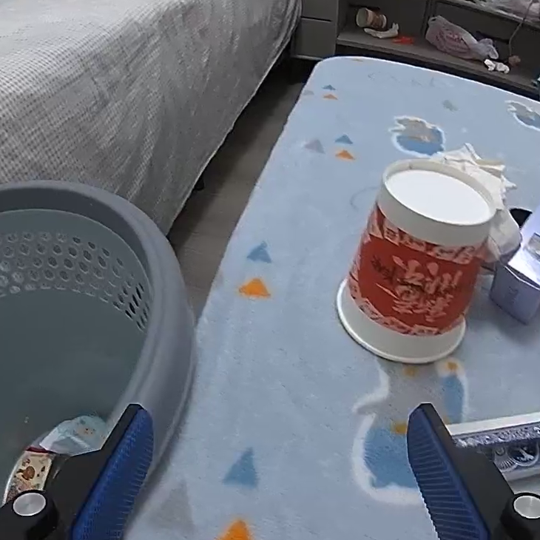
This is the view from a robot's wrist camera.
Pulling the grey perforated plastic basket at pixel (24, 309) to centre it in the picture: is the leading edge its left or right side?
Right.

Pushing the red-and-white paper cup from its right side in the image, would it travel toward the edge or the middle of the photo?
The middle.

